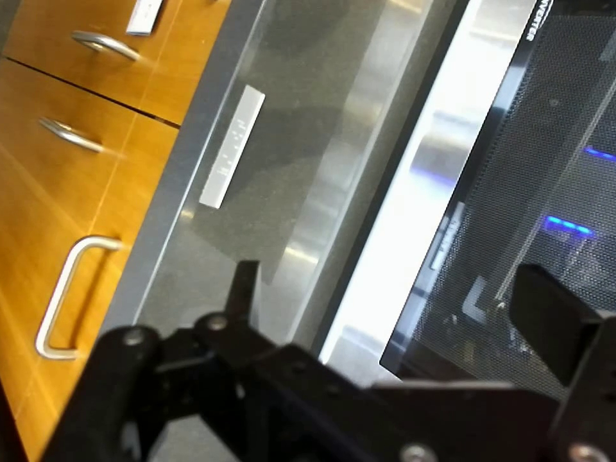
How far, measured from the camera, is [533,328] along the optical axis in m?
0.148

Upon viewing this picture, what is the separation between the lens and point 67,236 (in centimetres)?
39.3

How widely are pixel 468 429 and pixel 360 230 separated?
0.297 m

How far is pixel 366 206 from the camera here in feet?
1.232

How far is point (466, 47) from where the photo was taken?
1.150ft

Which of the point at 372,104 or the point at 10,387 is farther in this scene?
the point at 10,387

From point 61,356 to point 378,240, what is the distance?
24.7 cm

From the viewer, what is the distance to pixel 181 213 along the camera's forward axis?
0.254m

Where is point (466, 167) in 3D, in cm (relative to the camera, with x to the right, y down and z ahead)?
(11.2, -4.5, 33.3)

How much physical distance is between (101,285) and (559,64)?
0.347 m

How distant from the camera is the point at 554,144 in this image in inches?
11.85

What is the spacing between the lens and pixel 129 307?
253 millimetres

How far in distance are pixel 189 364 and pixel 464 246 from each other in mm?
255

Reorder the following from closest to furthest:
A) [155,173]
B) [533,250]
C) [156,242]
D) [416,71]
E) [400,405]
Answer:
[400,405], [156,242], [533,250], [155,173], [416,71]

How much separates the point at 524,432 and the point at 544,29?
12.33 inches

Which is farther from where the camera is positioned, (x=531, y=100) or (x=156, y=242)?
(x=531, y=100)

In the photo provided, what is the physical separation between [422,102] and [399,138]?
3.2 centimetres

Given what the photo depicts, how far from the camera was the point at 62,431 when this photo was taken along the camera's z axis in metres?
0.079

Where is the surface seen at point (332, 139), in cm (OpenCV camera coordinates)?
(1.6, -6.3, 32.5)

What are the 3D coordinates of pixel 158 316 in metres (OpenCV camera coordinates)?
(-0.084, 0.048, 0.262)

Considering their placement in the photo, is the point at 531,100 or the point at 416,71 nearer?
the point at 531,100

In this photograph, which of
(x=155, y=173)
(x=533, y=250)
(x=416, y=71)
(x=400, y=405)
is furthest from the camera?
(x=416, y=71)

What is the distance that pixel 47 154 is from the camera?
18.67 inches
